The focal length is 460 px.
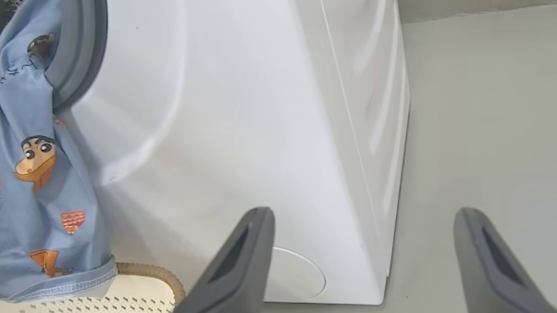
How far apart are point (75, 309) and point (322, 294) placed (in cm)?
29.0

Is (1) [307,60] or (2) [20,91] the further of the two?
(2) [20,91]

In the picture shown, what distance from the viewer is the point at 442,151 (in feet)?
2.153

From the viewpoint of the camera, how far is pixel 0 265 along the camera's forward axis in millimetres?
443

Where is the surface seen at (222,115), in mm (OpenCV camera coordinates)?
(-41, -31, 355)

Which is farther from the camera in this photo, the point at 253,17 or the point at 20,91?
the point at 20,91

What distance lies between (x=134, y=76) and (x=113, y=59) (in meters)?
0.020

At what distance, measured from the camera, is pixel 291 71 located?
12.23 inches

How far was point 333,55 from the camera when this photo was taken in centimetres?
34.8

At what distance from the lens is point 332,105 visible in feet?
1.116

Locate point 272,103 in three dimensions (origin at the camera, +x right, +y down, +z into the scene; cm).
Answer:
(-0.4, -3.9, 33.4)

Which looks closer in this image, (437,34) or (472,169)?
(472,169)

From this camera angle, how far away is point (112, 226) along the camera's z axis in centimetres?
51.0

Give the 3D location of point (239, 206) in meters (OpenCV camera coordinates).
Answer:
(-0.034, 0.045, 0.428)

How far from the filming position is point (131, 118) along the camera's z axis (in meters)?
0.411

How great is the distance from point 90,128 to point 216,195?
0.128 meters

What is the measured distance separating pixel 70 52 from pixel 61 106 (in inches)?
2.58

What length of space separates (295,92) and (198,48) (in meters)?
0.072

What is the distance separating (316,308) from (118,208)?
24.5cm

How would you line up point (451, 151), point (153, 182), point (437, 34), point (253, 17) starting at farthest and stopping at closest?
1. point (437, 34)
2. point (451, 151)
3. point (153, 182)
4. point (253, 17)

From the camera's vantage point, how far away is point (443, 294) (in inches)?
19.33

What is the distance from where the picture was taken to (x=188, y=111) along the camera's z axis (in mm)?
362

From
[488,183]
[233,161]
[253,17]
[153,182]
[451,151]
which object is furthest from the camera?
[451,151]
